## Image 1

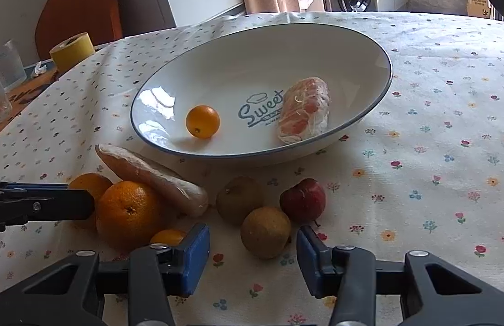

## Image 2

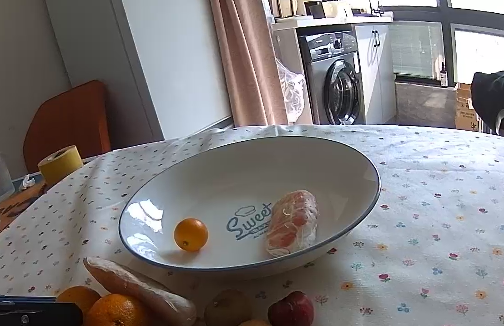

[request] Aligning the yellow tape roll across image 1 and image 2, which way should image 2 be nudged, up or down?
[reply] Up.
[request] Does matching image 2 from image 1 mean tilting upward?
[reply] Yes.
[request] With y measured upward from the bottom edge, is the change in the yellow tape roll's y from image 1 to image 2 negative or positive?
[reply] Negative.
